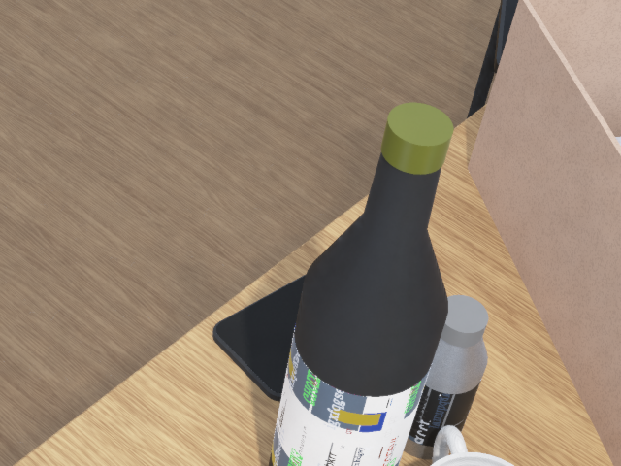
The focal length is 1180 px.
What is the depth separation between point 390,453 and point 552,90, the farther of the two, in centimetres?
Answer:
roughly 16.8 cm
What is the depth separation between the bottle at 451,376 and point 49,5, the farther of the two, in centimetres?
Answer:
roughly 194.5 cm
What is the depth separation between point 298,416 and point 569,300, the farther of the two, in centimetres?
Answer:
roughly 18.2 cm
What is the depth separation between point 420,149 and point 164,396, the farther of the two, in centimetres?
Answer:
roughly 25.5 cm
